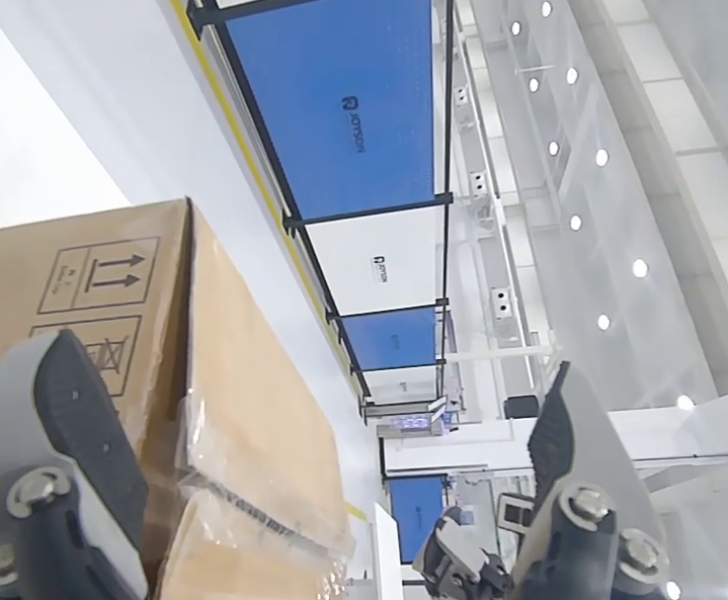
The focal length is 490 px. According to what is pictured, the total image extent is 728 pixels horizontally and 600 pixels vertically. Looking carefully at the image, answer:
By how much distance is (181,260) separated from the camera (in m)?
0.187

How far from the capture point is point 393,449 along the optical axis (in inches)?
275.13

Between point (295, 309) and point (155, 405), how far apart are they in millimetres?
3284

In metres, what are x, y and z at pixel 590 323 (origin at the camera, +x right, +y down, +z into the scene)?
(3.590, 0.388, 7.961)

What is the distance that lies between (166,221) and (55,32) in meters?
1.401

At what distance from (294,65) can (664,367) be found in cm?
705.6

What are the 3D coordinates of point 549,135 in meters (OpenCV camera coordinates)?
(3.143, -2.801, 8.760)

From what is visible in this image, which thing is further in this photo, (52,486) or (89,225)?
(89,225)

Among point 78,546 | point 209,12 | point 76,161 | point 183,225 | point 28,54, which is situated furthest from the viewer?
point 209,12

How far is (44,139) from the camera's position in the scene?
33.7cm

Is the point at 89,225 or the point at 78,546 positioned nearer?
the point at 78,546

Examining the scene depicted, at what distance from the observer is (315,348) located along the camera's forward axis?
3.934m

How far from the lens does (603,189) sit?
821.1 cm

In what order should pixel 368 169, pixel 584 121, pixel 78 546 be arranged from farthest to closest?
pixel 584 121, pixel 368 169, pixel 78 546

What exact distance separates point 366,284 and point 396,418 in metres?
3.277

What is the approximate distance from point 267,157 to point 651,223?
6.783 metres

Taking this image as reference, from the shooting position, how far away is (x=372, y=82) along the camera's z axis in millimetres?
2515

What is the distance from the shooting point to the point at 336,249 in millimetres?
3625

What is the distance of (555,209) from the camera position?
27.729ft

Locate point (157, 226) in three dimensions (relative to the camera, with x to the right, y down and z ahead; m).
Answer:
(-0.083, -0.030, 0.192)

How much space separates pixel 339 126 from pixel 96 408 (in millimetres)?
2814

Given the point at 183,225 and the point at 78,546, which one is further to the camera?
the point at 183,225

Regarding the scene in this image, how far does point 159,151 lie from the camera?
171.3cm
